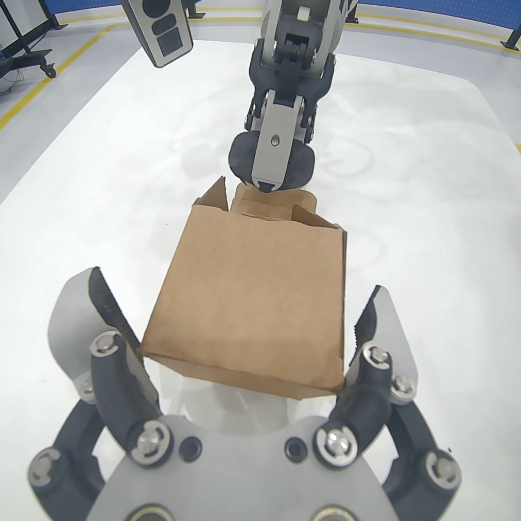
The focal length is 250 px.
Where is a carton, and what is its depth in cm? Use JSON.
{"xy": [262, 258], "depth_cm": 11.3}
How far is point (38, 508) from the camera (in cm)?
12.6
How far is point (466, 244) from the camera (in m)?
0.223
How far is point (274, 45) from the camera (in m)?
0.128
